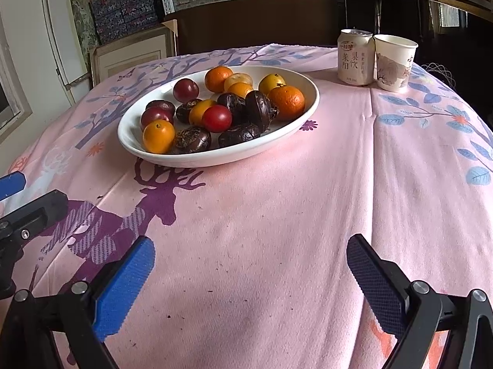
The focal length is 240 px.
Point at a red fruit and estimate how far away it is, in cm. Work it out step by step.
Pixel: (218, 117)
Opposite edges: (202, 118), (232, 118)
Apparent size = 232 − 202 = 30 px
Physical size ≈ 3.1 cm
Distance from the camera = focal length × physical size ÷ apparent size = 240 × 3.1 ÷ 30 = 24.8 cm
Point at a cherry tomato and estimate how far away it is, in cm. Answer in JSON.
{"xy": [153, 114], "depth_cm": 25.9}
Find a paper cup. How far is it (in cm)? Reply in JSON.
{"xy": [394, 52], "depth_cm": 28.1}
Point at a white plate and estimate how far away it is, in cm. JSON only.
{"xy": [129, 130], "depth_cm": 27.7}
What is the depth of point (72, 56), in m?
1.087
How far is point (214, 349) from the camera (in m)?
0.113
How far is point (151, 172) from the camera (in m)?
0.249
